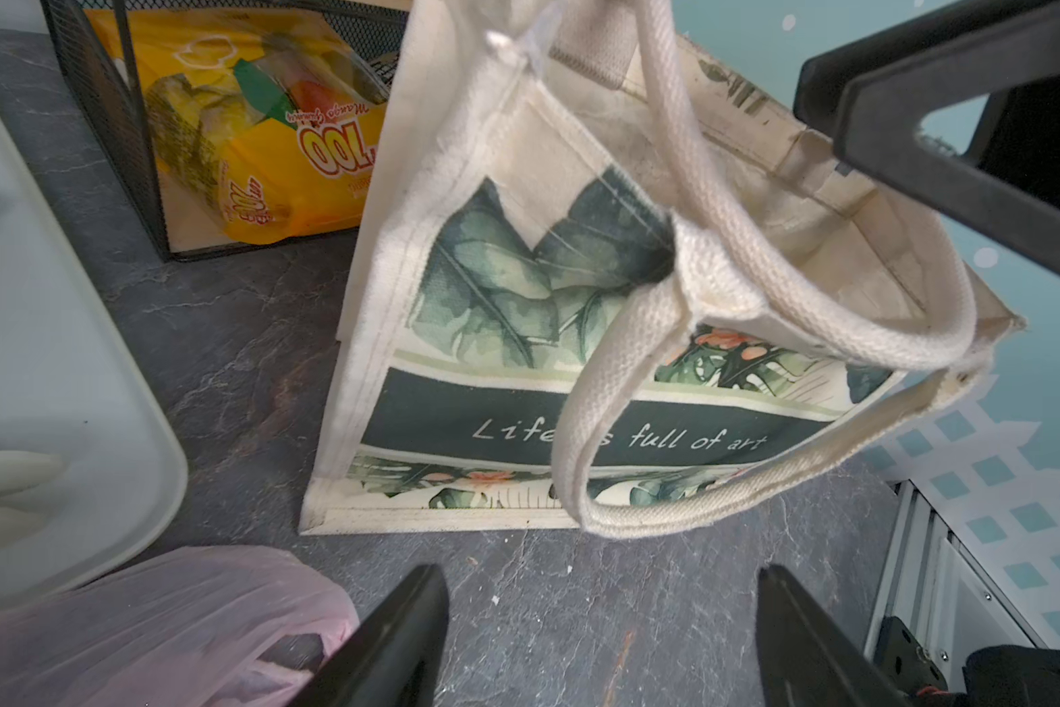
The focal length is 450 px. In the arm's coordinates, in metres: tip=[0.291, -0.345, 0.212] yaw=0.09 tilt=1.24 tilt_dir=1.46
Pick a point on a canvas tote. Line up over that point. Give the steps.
Canvas tote: pixel (542, 227)
Going straight down, the gripper lands at: (392, 694)
Offset right in the image: about -0.029 m (measured parallel to the ground, though from here the point appears right of the landing spot)
Offset up in the image: about 0.068 m
Image right, in the arm's axes = (cos(yaw), sin(yaw)) = (cos(0.09), sin(0.09)) = (0.996, 0.090)
Image up, in the arm's axes = (-sin(yaw), cos(yaw)) = (-0.090, 0.996)
Move = offset right * image right + offset up * image up = -0.029 * (0.996, 0.090) + 0.068 * (-0.090, 0.996) = (-0.035, 0.065) m
New position = tip + move = (0.291, -0.345) + (-0.035, 0.065) = (0.256, -0.280) m
Length of the move = sqrt((-0.035)^2 + 0.065^2) = 0.074 m
Lined up before moving (within 0.02 m)? 0.074 >= 0.02, so no
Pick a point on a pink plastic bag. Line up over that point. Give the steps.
Pink plastic bag: pixel (119, 666)
Going straight down, the gripper lands at: (392, 694)
Offset right in the image: about -0.103 m
Offset up in the image: about 0.002 m
Image right, in the arm's axes = (cos(yaw), sin(yaw)) = (cos(0.09), sin(0.09)) = (0.996, 0.090)
Image up, in the arm's axes = (-sin(yaw), cos(yaw)) = (-0.090, 0.996)
Move = offset right * image right + offset up * image up = -0.103 * (0.996, 0.090) + 0.002 * (-0.090, 0.996) = (-0.103, -0.007) m
New position = tip + move = (0.291, -0.345) + (-0.103, -0.007) = (0.188, -0.352) m
Length of the move = sqrt((-0.103)^2 + (-0.007)^2) = 0.103 m
Lined up before moving (within 0.02 m)? 0.103 >= 0.02, so no
